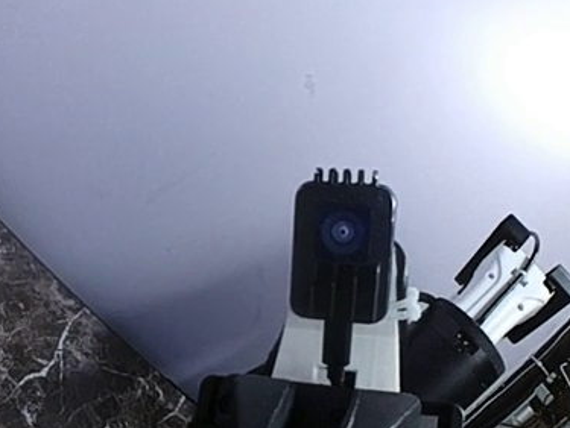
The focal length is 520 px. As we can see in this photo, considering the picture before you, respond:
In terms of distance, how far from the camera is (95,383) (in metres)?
0.508

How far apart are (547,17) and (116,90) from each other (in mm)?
589

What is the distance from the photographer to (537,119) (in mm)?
643

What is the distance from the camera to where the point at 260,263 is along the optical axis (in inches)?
26.70

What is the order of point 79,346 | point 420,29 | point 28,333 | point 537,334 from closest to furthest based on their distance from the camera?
point 28,333 → point 79,346 → point 420,29 → point 537,334

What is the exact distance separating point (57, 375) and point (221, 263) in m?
0.272

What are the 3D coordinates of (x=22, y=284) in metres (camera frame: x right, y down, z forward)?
(-0.297, 0.077, 0.536)

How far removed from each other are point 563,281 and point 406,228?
0.285 m

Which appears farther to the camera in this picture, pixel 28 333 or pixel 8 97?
pixel 8 97

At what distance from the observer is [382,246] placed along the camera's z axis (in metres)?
0.183

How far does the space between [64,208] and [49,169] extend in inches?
2.33

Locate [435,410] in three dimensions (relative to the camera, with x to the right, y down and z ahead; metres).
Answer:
(0.058, 0.073, 0.181)

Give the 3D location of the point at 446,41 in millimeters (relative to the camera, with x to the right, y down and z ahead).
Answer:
(209, -223, 631)

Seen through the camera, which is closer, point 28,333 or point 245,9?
point 28,333

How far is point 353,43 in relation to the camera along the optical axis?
0.634m

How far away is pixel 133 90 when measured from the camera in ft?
2.124

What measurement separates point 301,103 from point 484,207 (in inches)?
10.79

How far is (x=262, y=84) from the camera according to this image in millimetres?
644

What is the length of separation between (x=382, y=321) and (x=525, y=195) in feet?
1.829

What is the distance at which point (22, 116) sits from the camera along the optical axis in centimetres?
65.3

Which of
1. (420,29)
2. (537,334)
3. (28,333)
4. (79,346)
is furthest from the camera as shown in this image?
(537,334)

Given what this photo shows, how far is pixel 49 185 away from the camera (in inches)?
26.27

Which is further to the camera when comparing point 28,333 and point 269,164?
point 269,164
